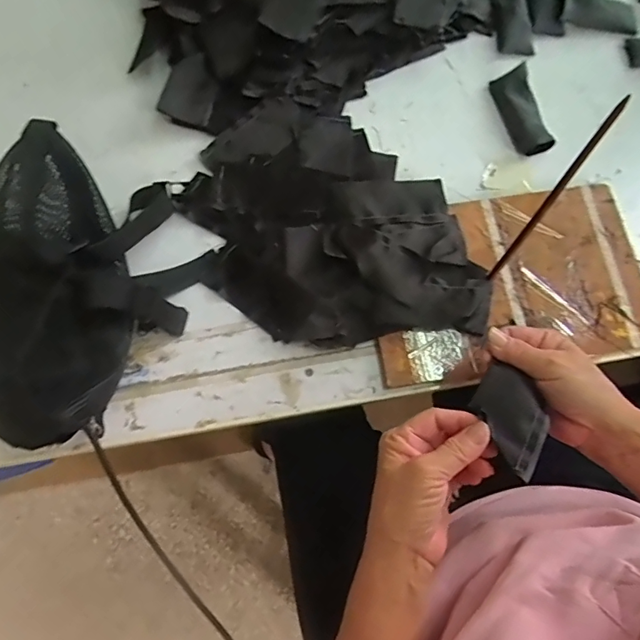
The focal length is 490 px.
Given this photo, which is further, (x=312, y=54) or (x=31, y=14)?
(x=31, y=14)

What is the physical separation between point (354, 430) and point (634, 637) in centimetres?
34.3

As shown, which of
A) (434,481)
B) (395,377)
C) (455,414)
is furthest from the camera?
(395,377)

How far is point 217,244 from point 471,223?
10.25 inches

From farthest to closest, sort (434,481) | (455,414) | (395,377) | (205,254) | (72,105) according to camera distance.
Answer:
(72,105)
(205,254)
(395,377)
(455,414)
(434,481)

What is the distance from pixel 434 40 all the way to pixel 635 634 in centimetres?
55.7

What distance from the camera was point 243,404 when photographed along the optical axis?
452mm

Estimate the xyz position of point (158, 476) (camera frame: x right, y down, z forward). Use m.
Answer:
(-0.368, 0.357, 1.109)

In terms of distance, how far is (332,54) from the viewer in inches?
21.26

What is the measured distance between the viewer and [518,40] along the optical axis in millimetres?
578

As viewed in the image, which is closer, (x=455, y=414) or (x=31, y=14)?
(x=455, y=414)

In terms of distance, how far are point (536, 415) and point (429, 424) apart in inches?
3.23

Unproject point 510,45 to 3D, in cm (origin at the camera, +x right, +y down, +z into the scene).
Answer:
(23.2, -33.4, 59.2)

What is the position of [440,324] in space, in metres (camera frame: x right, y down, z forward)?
(0.113, 0.004, 0.457)

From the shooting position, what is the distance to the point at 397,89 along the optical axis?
21.24 inches

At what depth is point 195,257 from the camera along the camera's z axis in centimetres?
50.2

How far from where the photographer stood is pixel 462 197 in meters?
0.52

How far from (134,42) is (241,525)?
3.173 feet

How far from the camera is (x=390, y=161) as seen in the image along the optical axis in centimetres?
53.2

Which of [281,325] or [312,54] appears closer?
[281,325]

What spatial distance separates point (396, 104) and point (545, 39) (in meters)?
0.18

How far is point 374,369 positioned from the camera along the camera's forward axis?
461 mm

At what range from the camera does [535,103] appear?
532mm
